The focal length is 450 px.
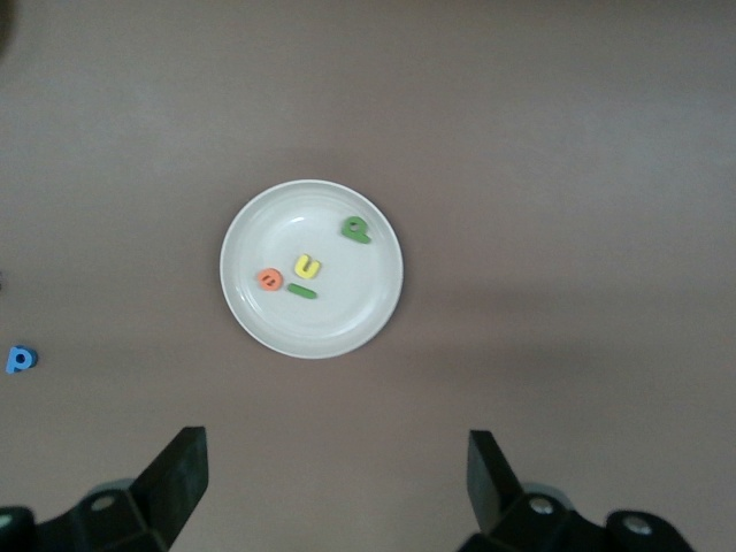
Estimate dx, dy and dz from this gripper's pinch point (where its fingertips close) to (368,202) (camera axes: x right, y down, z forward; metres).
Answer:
(0.008, -0.139, 0.310)

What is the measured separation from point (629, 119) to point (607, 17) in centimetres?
11.0

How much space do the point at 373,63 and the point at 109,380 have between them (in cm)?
47.2

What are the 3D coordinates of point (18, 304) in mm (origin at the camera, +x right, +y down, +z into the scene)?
(-402, 30, 503)

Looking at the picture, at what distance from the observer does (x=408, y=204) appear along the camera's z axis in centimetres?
50.3

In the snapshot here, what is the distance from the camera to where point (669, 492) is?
1.913 feet

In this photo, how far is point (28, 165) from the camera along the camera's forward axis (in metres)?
0.477

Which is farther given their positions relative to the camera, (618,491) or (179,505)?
(618,491)

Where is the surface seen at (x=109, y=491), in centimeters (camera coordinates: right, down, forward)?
(-6.2, 5.1, 10.5)

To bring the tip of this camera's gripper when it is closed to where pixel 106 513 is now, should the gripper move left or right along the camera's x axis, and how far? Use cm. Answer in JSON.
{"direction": "left", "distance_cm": 4.8}

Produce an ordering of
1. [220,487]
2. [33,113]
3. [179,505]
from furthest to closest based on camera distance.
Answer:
[220,487]
[33,113]
[179,505]

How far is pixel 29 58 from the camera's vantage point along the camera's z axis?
45.8cm

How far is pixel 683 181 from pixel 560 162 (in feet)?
0.493

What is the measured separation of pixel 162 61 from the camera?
1.523ft

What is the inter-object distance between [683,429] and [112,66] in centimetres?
80.2

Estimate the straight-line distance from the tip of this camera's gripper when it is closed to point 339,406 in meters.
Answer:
0.393

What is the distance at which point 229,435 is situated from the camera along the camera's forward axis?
0.544 meters

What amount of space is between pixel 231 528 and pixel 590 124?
65.6cm

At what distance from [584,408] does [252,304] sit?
43.0 cm

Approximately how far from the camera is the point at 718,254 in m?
0.531

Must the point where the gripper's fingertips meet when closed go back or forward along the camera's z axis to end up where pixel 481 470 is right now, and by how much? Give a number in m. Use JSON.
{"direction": "back", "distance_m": 0.035}

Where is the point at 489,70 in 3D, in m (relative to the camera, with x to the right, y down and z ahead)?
(0.129, -0.225, 0.481)

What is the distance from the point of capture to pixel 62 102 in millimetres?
467

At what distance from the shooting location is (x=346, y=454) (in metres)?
0.555

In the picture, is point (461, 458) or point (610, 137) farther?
point (461, 458)

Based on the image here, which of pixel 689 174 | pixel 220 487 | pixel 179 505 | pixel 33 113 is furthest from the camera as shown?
pixel 220 487
